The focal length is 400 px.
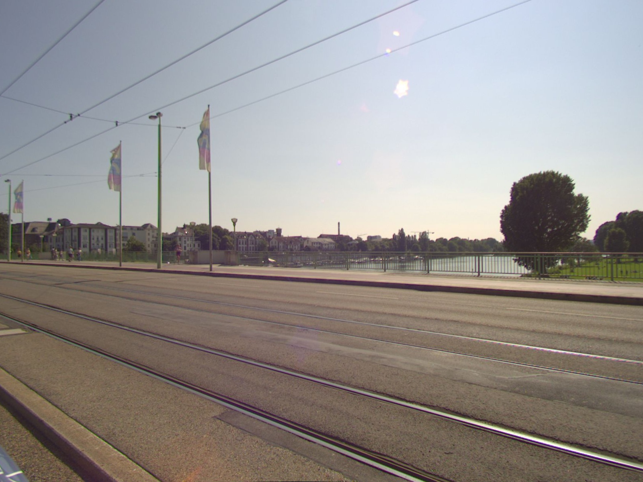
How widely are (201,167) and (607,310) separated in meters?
19.9

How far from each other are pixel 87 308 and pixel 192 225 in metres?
24.3

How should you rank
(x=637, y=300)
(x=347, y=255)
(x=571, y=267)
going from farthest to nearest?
(x=347, y=255), (x=571, y=267), (x=637, y=300)

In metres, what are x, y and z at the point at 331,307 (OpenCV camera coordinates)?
(0.25, 1.61, 10.07)

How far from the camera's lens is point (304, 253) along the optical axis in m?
25.5

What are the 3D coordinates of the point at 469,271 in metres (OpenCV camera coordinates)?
(6.91, 1.41, 19.17)

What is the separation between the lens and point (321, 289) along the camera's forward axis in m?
15.2

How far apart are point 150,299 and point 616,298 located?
42.4 ft

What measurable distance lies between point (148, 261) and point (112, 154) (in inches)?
428

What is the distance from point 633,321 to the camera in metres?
8.30

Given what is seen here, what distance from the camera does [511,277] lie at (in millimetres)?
17954

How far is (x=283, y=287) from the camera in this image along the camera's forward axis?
624 inches

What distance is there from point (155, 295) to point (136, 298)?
84 cm

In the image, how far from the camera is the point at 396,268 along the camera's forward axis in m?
21.5

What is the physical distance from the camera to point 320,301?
11353mm

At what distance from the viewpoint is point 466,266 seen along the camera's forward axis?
19181 millimetres

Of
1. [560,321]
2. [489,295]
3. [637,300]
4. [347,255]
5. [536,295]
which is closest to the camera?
[560,321]

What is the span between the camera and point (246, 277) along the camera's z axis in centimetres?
2094

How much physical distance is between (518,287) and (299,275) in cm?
1017

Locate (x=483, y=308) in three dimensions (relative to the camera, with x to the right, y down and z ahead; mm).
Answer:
(3976, 1610, 10110)

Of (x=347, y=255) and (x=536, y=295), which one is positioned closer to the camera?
(x=536, y=295)

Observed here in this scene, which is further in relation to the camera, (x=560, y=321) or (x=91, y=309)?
(x=91, y=309)

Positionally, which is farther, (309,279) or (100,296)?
(309,279)
